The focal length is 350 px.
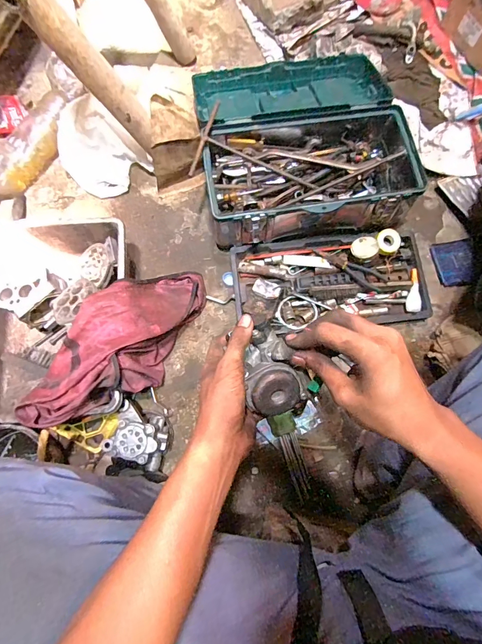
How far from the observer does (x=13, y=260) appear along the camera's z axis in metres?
0.75

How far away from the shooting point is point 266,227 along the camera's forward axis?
2.472 ft

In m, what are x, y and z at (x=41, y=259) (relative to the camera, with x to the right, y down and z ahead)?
(-0.437, -0.137, 0.770)

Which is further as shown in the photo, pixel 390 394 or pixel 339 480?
pixel 339 480

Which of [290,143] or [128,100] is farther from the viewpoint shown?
[290,143]

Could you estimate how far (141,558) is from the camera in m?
0.27

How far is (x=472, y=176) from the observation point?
862mm

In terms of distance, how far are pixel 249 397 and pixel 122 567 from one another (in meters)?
0.17

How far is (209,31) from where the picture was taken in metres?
0.98

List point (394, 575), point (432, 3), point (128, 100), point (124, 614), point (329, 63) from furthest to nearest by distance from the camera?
point (432, 3) > point (329, 63) > point (128, 100) > point (394, 575) > point (124, 614)

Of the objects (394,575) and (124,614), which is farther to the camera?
(394,575)

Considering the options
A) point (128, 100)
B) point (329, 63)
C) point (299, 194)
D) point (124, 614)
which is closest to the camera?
point (124, 614)

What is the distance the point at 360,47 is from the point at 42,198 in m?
0.91

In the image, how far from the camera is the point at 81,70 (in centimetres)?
59.7

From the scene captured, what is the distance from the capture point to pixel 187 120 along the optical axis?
779mm

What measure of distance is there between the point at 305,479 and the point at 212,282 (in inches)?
18.41

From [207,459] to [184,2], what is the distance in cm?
125.1

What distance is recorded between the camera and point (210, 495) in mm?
302

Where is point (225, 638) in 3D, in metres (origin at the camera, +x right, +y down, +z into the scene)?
(-0.014, 0.301, 0.329)

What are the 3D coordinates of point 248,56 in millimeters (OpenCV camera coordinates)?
(19, -722, 961)

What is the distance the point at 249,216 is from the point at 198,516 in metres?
0.55

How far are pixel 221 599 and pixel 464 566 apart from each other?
0.25m

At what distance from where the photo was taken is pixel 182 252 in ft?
2.74
